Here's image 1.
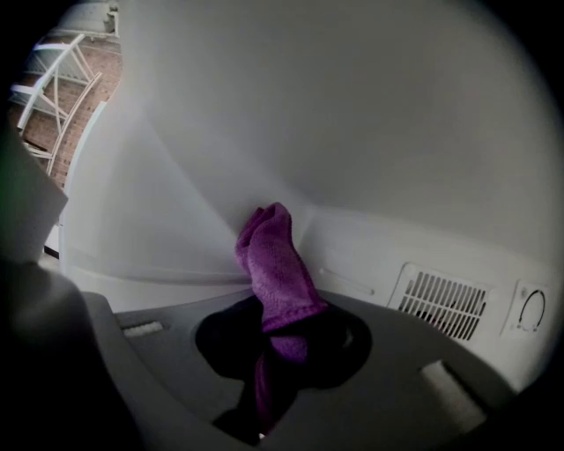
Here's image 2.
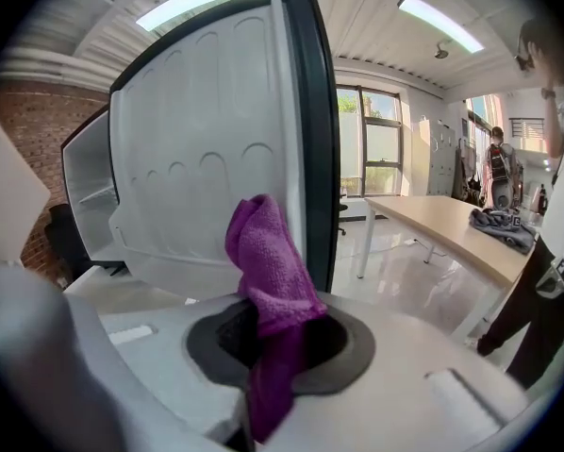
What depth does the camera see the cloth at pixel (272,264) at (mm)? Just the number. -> 85
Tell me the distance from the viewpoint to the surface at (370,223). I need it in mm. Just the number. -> 1004
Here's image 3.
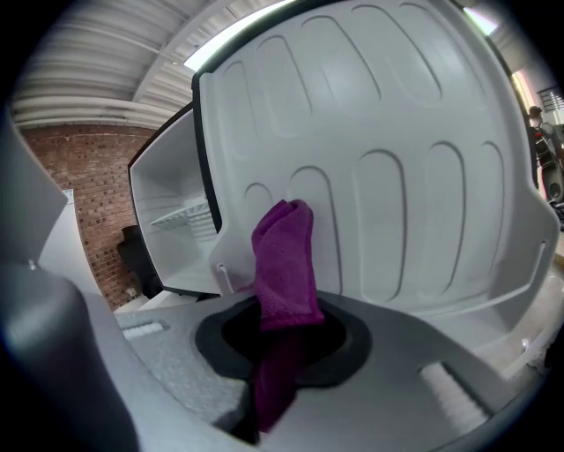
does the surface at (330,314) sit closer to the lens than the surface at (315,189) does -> yes
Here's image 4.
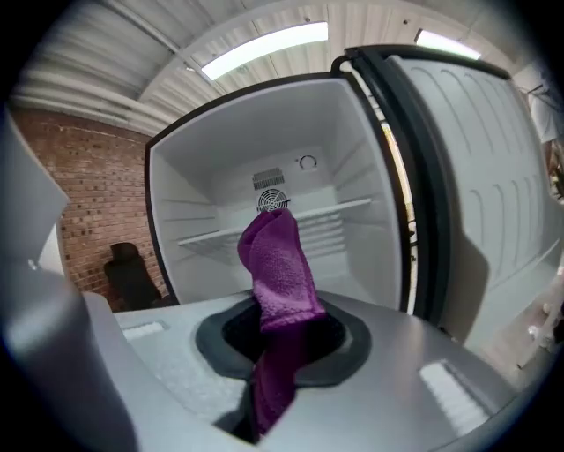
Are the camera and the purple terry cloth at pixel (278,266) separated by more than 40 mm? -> yes
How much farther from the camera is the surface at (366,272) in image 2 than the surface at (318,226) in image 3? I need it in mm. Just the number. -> 1195
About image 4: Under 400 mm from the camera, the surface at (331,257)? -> yes
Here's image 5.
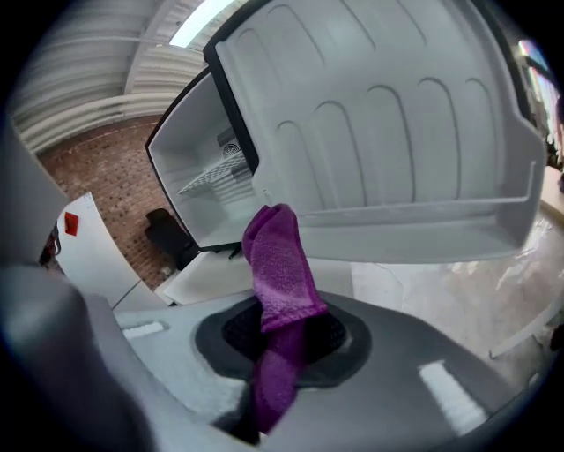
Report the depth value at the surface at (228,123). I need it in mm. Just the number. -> 371
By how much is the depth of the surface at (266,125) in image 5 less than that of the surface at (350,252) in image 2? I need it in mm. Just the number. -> 1491
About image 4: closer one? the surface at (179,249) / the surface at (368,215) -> surface at (368,215)
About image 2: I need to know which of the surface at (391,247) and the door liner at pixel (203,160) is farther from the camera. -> surface at (391,247)
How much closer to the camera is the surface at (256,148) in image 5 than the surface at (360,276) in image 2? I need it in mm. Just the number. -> 1066
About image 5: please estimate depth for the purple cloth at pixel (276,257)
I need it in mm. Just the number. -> 85
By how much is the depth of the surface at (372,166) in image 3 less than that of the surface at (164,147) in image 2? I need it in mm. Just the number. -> 59
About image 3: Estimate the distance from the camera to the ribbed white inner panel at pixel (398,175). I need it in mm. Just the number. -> 84
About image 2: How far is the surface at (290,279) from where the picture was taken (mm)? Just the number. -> 80
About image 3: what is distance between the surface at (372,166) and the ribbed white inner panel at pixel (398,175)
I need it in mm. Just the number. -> 21
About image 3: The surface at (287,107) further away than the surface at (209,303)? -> yes
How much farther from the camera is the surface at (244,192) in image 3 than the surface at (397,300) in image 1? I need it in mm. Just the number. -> 62
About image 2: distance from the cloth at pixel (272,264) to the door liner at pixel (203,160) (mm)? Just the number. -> 152
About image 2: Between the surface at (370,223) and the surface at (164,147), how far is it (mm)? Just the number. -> 1208
